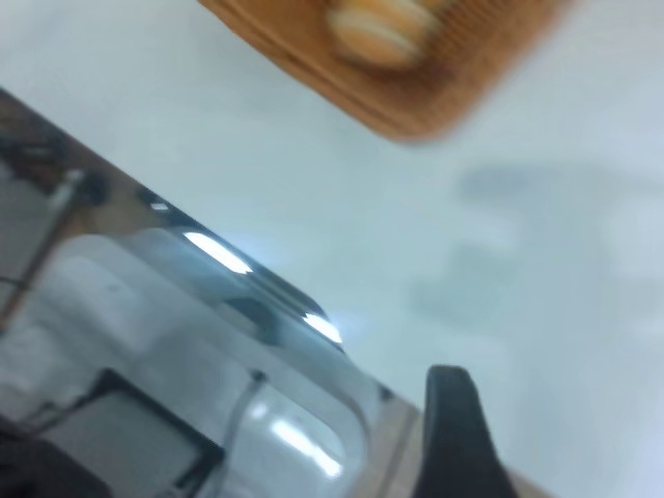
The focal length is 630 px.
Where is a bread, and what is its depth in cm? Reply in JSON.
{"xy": [382, 28], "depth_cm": 37.5}
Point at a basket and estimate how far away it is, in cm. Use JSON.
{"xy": [416, 113], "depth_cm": 37.6}
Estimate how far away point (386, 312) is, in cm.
44.7
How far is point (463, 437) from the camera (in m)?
0.096
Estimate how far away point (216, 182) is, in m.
0.459
